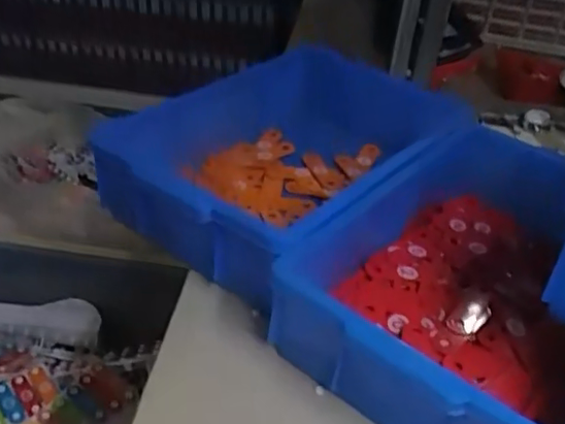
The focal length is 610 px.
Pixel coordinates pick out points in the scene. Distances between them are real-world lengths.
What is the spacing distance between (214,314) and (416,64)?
23.37 inches

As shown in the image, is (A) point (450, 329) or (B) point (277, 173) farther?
(B) point (277, 173)

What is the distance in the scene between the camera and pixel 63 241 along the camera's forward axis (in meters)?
1.035

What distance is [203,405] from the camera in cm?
46.8

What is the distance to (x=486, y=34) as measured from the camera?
1.176 metres

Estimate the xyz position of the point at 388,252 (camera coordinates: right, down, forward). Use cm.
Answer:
(10.2, 3.9, 58.9)

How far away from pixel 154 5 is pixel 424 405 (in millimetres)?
1173

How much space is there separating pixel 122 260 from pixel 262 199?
15.85 inches

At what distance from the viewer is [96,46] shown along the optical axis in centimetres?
138.8

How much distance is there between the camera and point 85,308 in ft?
3.446

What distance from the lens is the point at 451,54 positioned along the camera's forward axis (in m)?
1.018

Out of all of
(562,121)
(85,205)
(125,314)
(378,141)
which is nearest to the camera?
(378,141)

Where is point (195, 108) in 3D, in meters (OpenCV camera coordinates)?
(-0.098, -0.115, 0.688)

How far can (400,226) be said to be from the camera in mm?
612

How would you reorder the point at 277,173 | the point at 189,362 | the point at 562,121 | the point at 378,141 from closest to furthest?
the point at 189,362 < the point at 277,173 < the point at 378,141 < the point at 562,121

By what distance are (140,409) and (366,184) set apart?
0.267 m

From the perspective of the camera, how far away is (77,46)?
4.615ft

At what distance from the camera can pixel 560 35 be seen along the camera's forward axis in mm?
1153

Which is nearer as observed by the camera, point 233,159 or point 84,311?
point 233,159

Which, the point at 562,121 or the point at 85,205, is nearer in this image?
the point at 562,121

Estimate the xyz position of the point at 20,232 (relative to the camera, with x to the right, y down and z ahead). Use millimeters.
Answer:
(-463, 37, 1064)

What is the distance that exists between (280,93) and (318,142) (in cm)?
9.1

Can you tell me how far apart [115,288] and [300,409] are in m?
0.624
